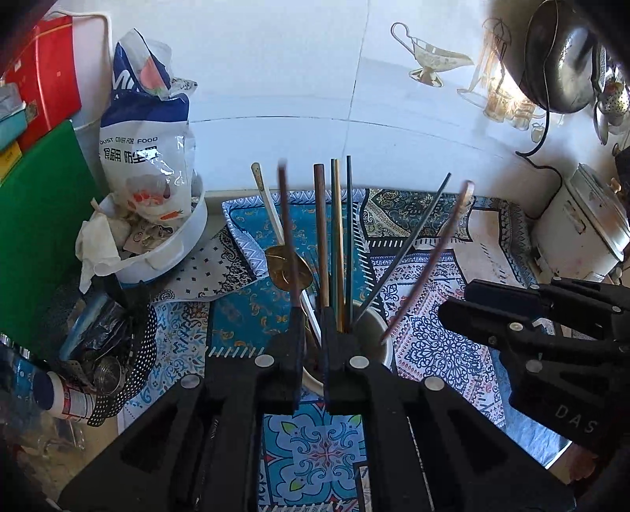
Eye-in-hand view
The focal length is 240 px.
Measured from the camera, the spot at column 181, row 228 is 24.0 centimetres away.
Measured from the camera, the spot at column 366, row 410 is 6.2 centimetres away.
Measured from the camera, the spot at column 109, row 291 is 20.8 centimetres away.
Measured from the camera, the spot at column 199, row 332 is 27.3 centimetres away.
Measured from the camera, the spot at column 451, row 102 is 26.6 centimetres away.
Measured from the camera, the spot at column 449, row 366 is 26.9 centimetres away.
